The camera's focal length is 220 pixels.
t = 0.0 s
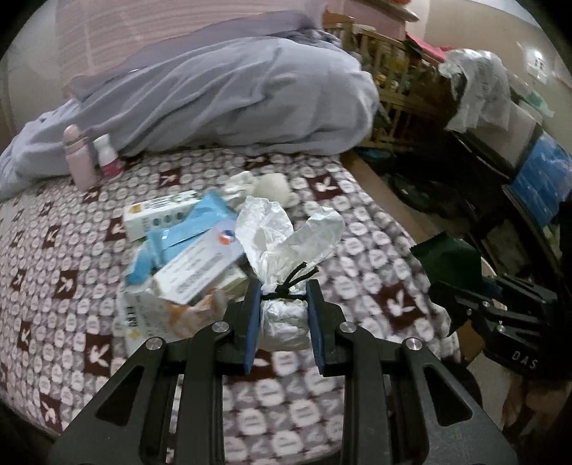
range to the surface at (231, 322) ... 0.083 m.
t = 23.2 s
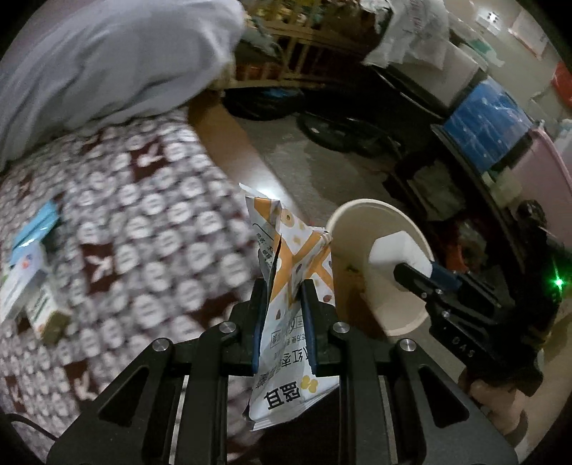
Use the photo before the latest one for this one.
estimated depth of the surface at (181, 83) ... 0.315 m.
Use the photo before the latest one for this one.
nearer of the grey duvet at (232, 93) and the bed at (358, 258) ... The bed.
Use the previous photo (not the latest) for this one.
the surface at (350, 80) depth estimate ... 0.320 m.
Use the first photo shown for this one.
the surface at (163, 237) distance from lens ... 0.236 m.
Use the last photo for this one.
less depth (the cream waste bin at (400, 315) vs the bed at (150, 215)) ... The bed.
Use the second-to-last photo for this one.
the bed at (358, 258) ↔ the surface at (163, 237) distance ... 0.242 m.
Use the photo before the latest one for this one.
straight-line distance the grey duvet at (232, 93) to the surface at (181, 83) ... 0.116 m.
